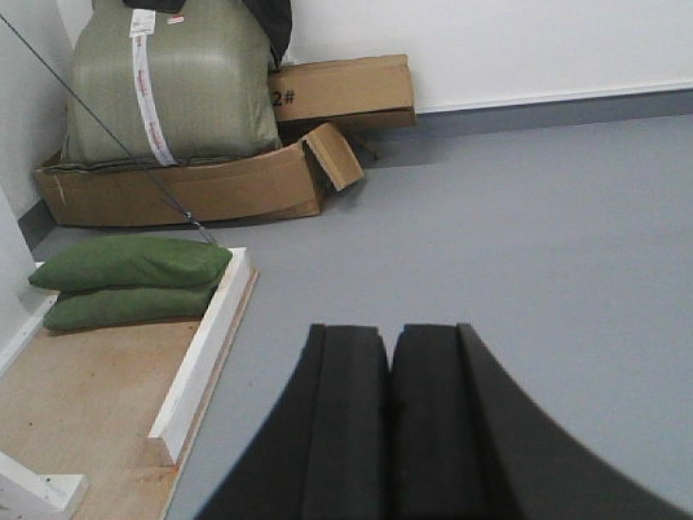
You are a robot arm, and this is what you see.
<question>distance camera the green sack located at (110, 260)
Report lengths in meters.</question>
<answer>1.587 m.</answer>
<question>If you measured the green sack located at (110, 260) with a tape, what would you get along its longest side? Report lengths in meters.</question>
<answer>0.458 m.</answer>
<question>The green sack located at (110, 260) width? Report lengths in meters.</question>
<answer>0.136 m.</answer>
